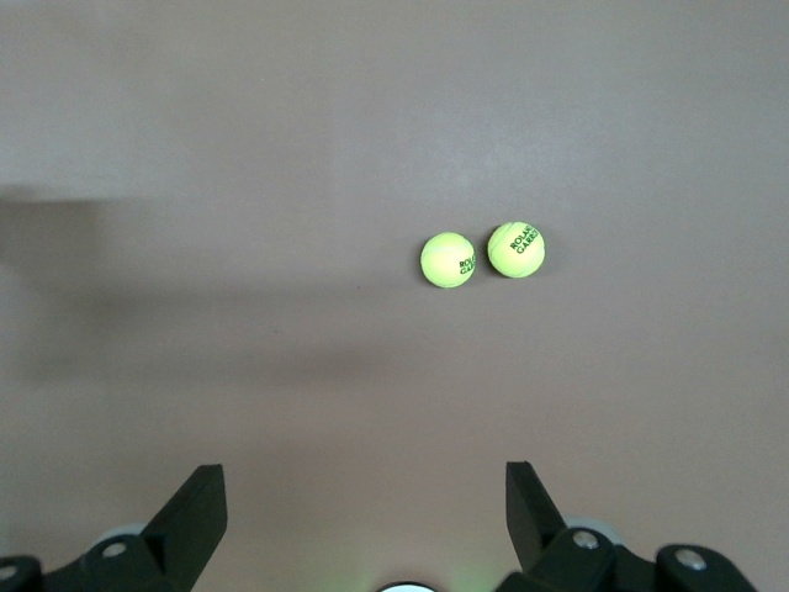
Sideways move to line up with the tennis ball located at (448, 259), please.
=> 3.0 inches to the right
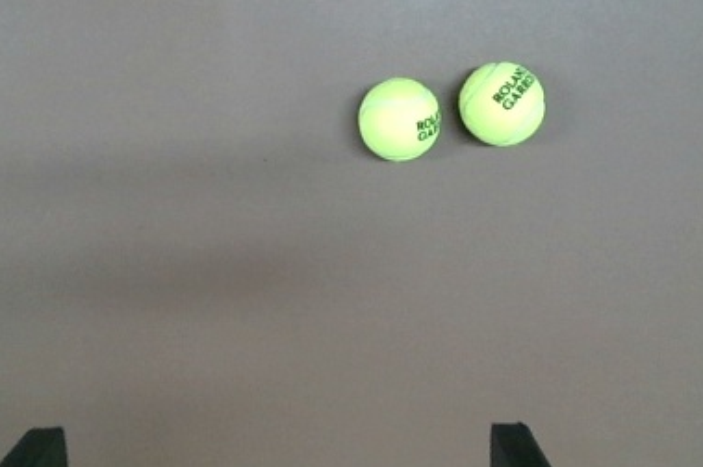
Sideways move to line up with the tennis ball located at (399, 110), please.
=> 2.9 inches to the right
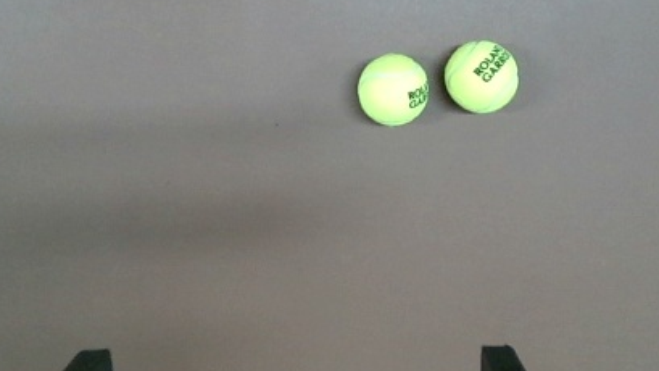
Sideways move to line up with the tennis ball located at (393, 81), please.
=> 2.6 inches to the right
